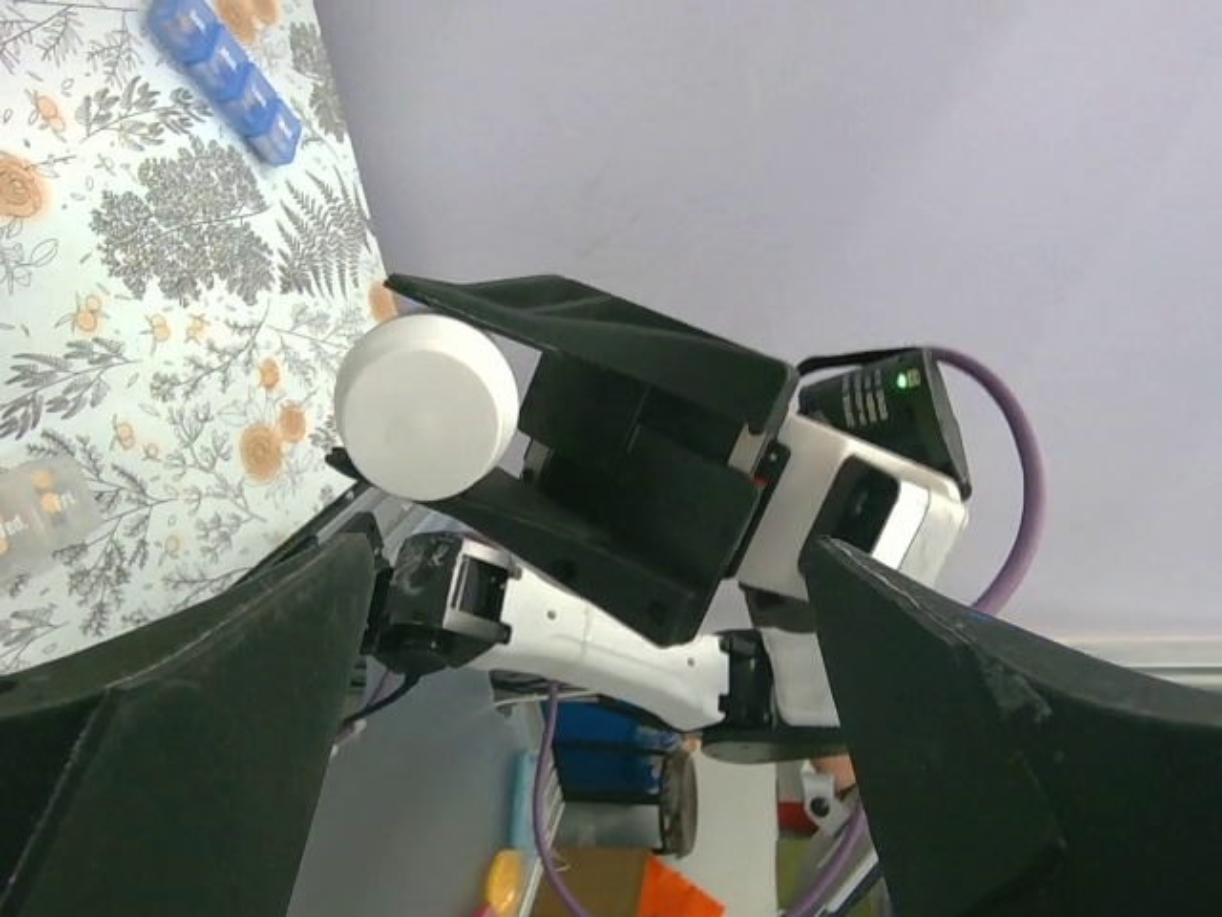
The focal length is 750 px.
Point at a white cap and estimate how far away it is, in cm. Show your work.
Position in the image: (426, 390)
Endpoints: (397, 320), (455, 494)
Size in pixels = sqrt((455 - 397)^2 + (494 - 320)^2) = 183 px
Real size: about 4.7 cm
Distance = focal length * real size / size in pixels = 750 * 4.7 / 183 = 19.3 cm
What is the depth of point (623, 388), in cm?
26.3
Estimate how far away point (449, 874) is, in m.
0.707
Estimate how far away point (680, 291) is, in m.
0.674
